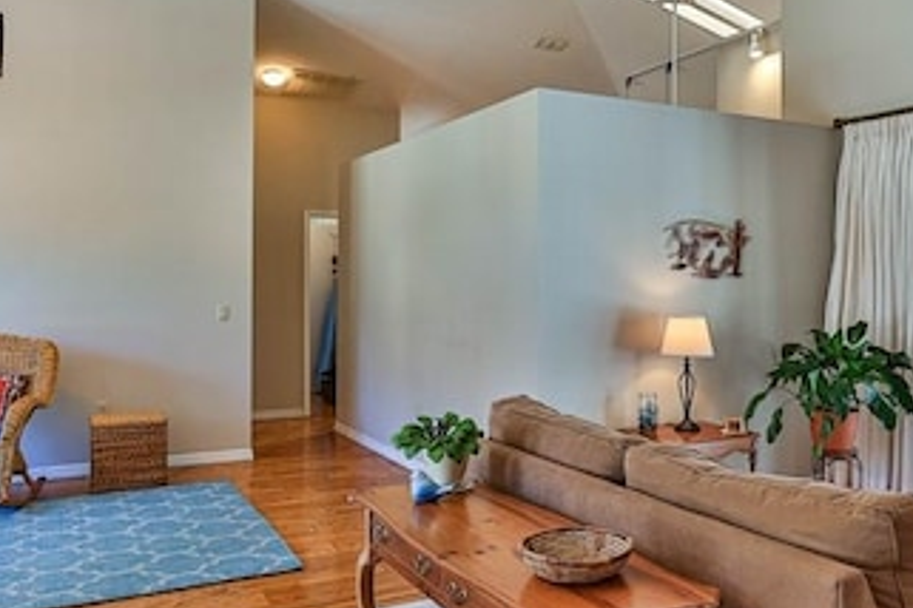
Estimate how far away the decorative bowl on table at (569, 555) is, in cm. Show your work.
Edges: (519, 557), (632, 552)
True span: about 25.3 cm
Apparent span = sqrt((632 - 519)^2 + (557 - 552)^2) = 113 px
Focal length: about 850 px
Distance from the camera = focal length * true span / apparent span = 850 * 25.3 / 113 = 190.3 cm
